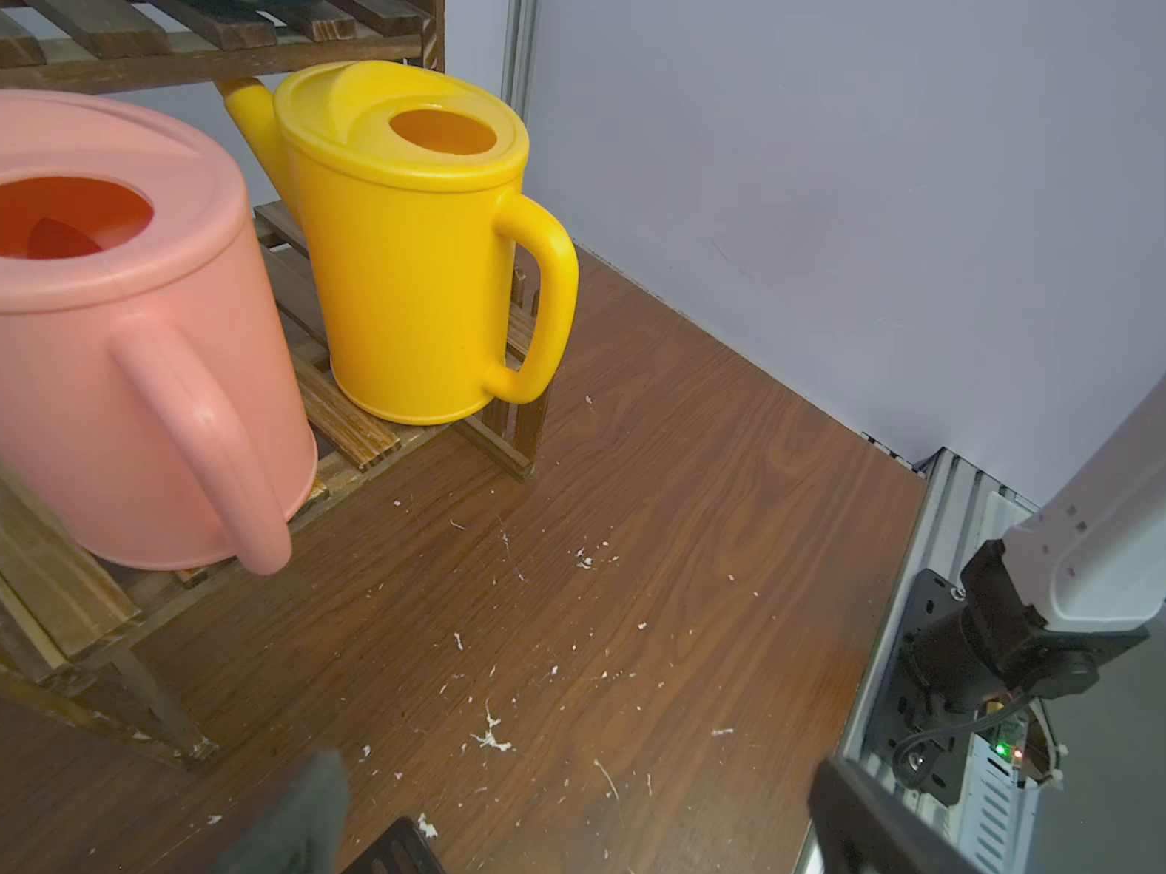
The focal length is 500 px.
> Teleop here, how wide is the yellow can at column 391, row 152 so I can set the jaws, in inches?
I'd estimate 3.9 inches.
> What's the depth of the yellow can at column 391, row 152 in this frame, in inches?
7.3 inches or so.
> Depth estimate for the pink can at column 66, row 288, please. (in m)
0.118 meters from the camera.
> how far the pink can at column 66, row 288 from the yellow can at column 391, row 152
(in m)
roughly 0.112 meters
